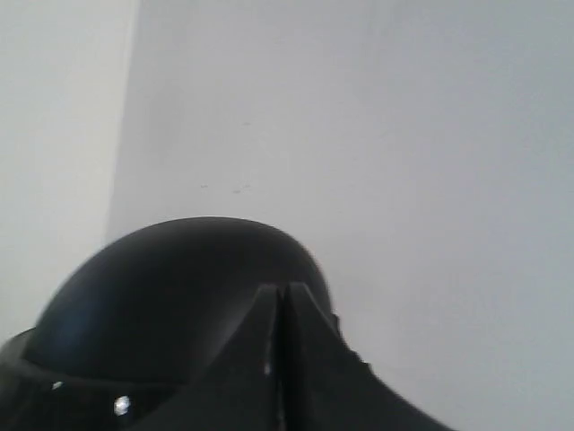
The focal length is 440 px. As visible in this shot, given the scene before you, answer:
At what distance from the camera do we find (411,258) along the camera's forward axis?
67.8 cm

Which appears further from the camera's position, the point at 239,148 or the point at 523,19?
the point at 239,148

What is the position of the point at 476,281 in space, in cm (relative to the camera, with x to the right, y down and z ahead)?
(27.0, 11.8, 62.9)

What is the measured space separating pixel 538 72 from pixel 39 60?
84.8cm

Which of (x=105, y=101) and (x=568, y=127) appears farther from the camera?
(x=105, y=101)

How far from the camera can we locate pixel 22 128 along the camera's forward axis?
2.835 ft

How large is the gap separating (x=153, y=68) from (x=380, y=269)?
0.644m

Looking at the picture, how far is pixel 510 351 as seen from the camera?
23.93 inches

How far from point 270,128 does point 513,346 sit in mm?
514

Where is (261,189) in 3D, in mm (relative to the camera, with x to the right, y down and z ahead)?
(-45, -17, 829)

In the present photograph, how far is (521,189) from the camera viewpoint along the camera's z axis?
1.951 ft

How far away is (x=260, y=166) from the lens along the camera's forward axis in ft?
2.717

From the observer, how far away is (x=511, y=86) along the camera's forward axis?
0.599m

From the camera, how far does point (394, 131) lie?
0.689 meters

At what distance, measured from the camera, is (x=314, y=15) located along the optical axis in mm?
756

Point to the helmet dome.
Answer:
(171,297)

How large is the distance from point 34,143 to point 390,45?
0.704m
